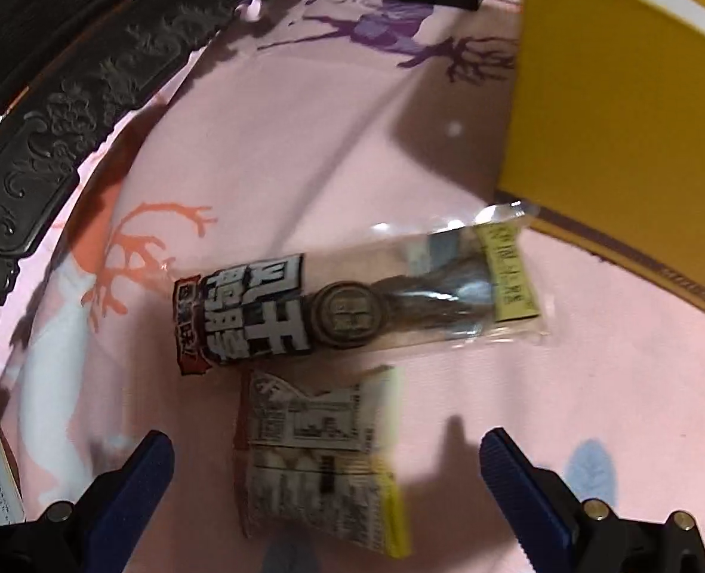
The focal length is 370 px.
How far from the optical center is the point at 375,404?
0.345 feet

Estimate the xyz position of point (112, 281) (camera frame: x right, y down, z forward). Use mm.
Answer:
(-119, -6, 156)

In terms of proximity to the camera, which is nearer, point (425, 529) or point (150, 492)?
point (150, 492)

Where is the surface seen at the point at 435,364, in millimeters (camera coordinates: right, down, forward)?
(31, 29, 134)

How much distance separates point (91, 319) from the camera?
153mm

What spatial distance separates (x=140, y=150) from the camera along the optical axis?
21.0 cm

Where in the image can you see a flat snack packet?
[323,464]

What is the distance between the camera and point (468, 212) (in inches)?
6.36

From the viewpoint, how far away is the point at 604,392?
0.382ft

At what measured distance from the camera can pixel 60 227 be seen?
212mm

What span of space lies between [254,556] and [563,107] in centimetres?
19.7

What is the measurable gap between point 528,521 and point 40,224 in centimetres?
24.6

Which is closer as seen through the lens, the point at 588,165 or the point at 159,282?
the point at 588,165

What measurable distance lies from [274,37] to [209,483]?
36.1 centimetres

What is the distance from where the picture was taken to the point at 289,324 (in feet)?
0.395

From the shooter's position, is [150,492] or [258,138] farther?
[258,138]

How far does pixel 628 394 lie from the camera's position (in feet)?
0.372

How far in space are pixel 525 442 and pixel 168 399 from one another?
141mm
